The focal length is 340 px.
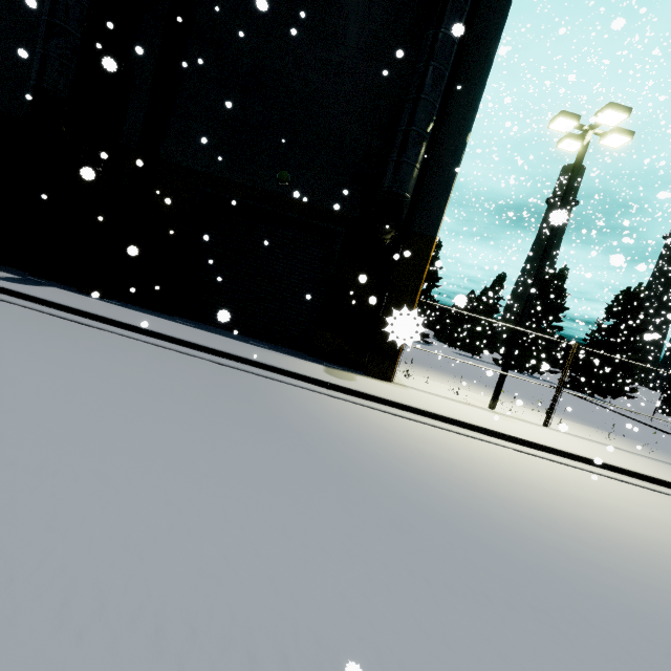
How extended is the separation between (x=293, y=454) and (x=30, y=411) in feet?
11.2

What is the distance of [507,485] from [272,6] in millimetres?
14869

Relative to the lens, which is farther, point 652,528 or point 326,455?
point 652,528

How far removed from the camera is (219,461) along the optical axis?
4.34 metres

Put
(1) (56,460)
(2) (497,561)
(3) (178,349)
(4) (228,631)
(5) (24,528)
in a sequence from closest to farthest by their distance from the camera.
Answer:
(4) (228,631), (5) (24,528), (1) (56,460), (2) (497,561), (3) (178,349)

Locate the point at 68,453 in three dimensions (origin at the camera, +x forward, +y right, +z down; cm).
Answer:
(366, -291, 129)

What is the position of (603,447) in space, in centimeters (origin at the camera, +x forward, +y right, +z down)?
(1109, 885, 369)

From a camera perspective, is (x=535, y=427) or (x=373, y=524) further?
(x=535, y=427)

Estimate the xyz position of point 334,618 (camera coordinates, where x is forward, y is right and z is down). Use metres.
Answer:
(2.67, 0.00, 2.25)

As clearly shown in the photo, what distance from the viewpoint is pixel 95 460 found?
3.67 m

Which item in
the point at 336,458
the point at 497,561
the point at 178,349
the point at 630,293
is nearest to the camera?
the point at 497,561

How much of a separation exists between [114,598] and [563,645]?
382 cm

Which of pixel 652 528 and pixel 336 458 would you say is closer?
pixel 336 458

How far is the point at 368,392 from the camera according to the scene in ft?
29.6

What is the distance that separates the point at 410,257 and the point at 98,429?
30.6ft

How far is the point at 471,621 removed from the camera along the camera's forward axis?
9.91ft

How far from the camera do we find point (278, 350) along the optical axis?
1115 cm

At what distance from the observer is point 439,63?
8828 millimetres

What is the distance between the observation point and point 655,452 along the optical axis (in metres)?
13.0

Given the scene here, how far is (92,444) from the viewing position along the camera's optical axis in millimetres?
3945

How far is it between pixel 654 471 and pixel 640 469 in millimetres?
933

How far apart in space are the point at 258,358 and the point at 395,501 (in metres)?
5.66

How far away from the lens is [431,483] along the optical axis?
5453mm
